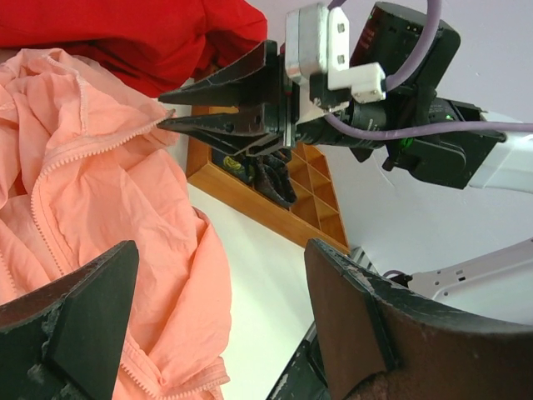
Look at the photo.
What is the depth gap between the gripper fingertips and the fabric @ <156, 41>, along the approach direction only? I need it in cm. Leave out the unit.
32.6
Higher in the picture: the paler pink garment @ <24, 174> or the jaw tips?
The paler pink garment @ <24, 174>.
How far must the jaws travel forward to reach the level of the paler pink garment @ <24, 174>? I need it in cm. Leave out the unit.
12.2
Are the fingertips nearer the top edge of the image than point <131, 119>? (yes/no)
No.
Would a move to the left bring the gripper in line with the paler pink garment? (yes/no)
Yes.
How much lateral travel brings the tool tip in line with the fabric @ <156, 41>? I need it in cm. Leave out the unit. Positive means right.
-7.5
